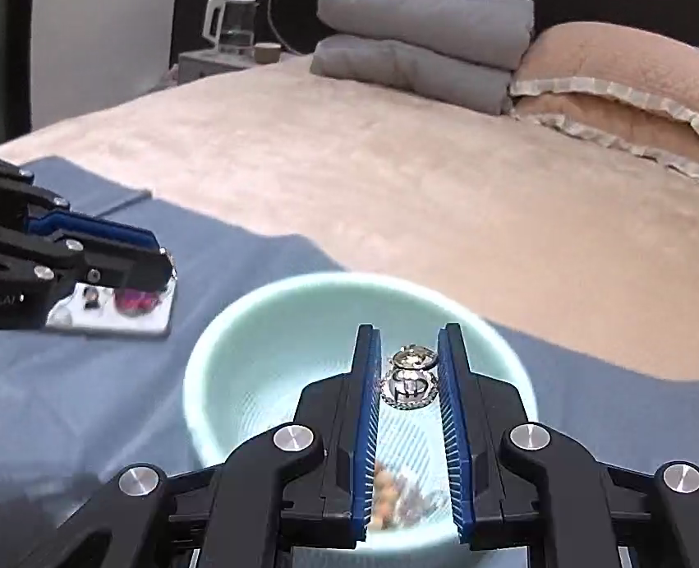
Does the spot at [373, 146] fall at a range of less than 120 centimetres from the camera? Write 1 for yes and 0 for no.
Answer:
1
need distance the spot at [23, 210] to the spot at [420, 302]
Answer:
around 26.2 centimetres
How far off is the spot at [324, 171] from the spot at [373, 146]?
Answer:
around 16.6 centimetres
I need to know if the spot at [324, 171] is closer than 50 centimetres to the camera. Write 1 for yes and 0 for no.
Answer:
0
